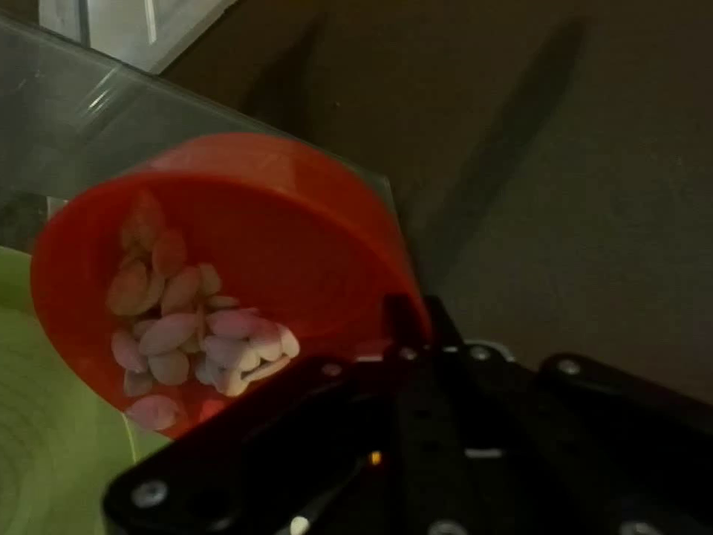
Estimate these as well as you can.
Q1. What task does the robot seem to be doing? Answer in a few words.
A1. Pouring out a container's contents

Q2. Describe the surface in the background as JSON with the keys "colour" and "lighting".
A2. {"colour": "dark brown", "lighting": "dim"}

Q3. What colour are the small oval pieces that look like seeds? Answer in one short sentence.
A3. They are a pale, whitish colour with a pinkish tint.

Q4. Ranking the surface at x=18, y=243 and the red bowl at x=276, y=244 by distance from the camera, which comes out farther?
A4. surface at x=18, y=243

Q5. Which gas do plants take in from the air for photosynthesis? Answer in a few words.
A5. Carbon dioxide

